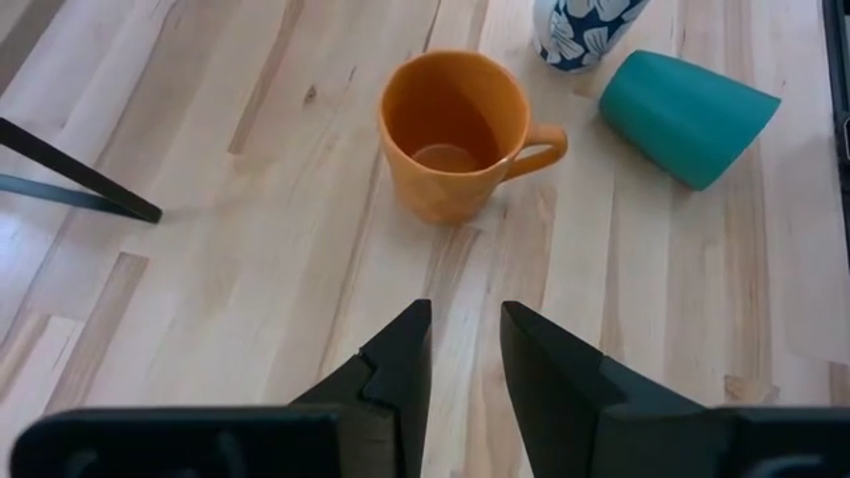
How far back from the lens is the orange mug @ [458, 130]?
1) 322 mm
2) 170 mm
Answer:
1
How long would the green cup be if I held it up to a ruler?
1) 10 mm
2) 47 mm
3) 101 mm
4) 22 mm
Answer:
3
Give the depth of the green cup relative to the camera.
1) 531 mm
2) 290 mm
Answer:
2
Give me the direct distance from the orange mug @ [458, 130] to the black metal leg @ [116, 201].
1) 390 mm
2) 235 mm
Answer:
2
